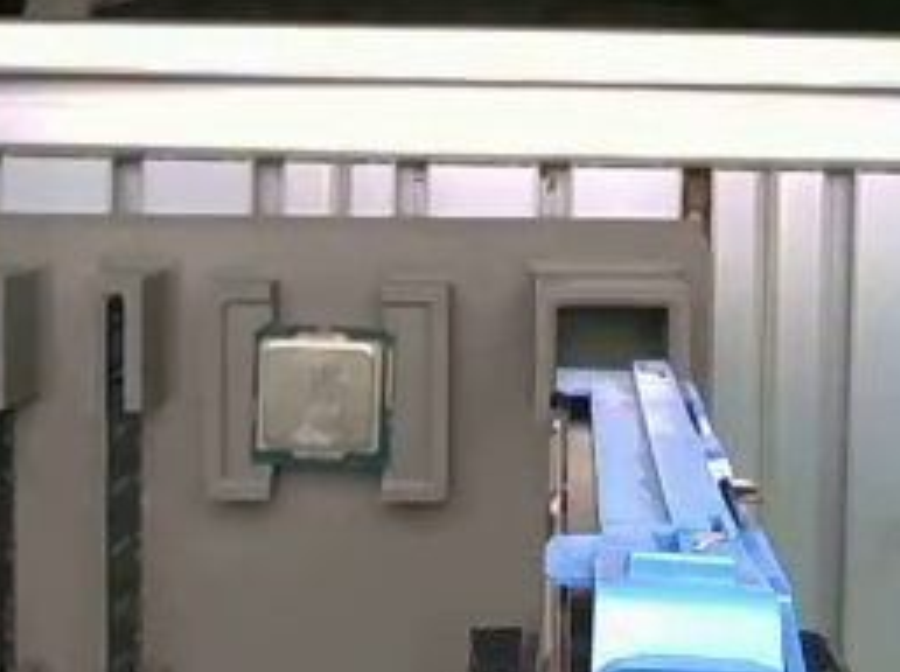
> If someone named the wrong side of the disk for the processor chip @ (316, 397) from the camera's view, which side would the error say: right or left?
[A] right [B] left
A
> Which piece, right or left, would the processor chip @ (316, 397) land in if the picture were sliced top to bottom at a point between the processor chip @ (316, 397) and the disk?
[A] right [B] left
B
> Dragging both straight at the camera, does the disk reach it after the processor chip @ (316, 397)?
[A] yes [B] no
B
> A time-of-flight sensor at the camera times light round trips. Which gives the longer round trip: the processor chip @ (316, 397) or the disk?
[A] the processor chip [B] the disk
A
